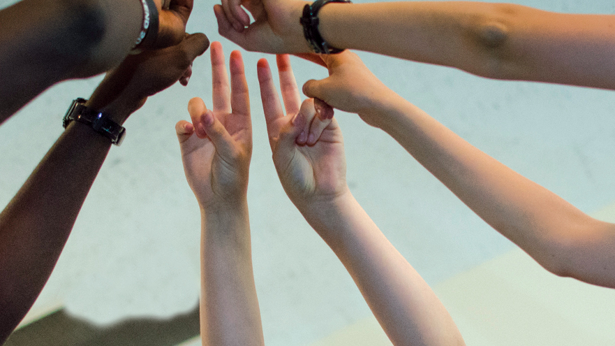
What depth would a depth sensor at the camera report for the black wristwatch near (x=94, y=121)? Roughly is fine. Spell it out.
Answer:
sixty-five centimetres
